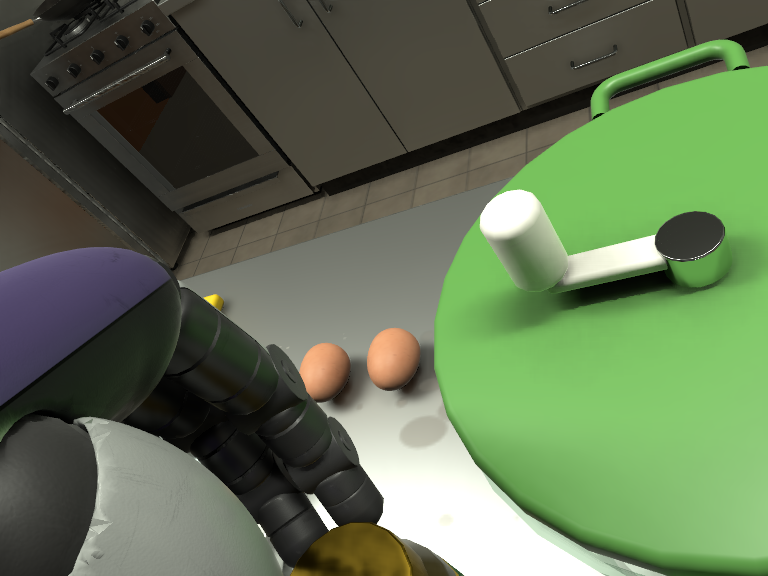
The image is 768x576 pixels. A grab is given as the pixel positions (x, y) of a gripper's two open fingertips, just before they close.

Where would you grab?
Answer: [[548, 311], [573, 206]]

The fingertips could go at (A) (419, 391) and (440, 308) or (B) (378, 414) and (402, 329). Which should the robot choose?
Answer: B

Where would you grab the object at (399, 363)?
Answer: [[362, 373], [443, 359]]

